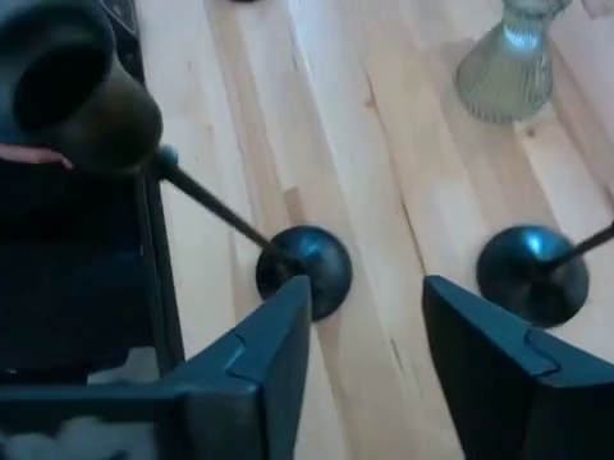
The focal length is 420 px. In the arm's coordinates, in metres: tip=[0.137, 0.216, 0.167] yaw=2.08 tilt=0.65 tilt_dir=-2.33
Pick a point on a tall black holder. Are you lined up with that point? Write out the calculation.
Tall black holder: at (535, 249)
Spot straight below the gripper: (408, 319)
Error right in the picture ≈ 0.081 m
Error up in the picture ≈ 0.042 m
Picture right, in the arm's axes = (cos(yaw), sin(yaw)) = (cos(2.08), sin(2.08)) = (-0.487, 0.873)
Picture up, in the arm's axes = (-sin(yaw), cos(yaw)) = (-0.873, -0.487)
Move = error right * picture right + error up * picture up = 0.081 * (-0.487, 0.873) + 0.042 * (-0.873, -0.487) = (-0.076, 0.050) m
Goal = tip + move = (0.137, 0.216) + (-0.076, 0.050) = (0.061, 0.266) m
Distance to move = sqrt((-0.076)^2 + 0.050^2) = 0.091 m
Lined up (within 0.02 m)? 0.091 >= 0.02, so no
